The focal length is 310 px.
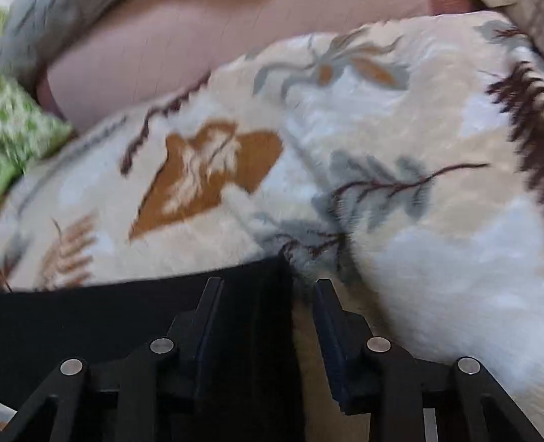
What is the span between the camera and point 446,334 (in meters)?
0.080

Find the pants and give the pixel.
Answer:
[59, 329]

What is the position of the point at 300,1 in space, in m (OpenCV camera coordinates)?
(0.037, -0.268, 0.310)

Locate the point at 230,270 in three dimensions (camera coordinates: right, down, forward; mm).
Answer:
(-22, 26, 164)

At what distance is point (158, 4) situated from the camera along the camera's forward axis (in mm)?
327

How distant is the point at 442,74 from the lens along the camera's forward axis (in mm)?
195

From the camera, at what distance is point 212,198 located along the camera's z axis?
0.214 m

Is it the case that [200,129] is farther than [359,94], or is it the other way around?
[200,129]

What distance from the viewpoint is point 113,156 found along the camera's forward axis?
0.317 meters

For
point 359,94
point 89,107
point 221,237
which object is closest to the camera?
point 221,237

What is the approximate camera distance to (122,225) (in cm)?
23.8

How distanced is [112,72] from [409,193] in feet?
1.513

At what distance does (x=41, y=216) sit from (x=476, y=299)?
0.415m

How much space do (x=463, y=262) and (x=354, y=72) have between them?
19.9 centimetres

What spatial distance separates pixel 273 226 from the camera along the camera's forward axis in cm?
17.1

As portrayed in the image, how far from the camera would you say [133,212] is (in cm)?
24.3

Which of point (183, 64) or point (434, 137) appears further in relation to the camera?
point (183, 64)

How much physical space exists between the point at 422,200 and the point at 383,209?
0.080 ft
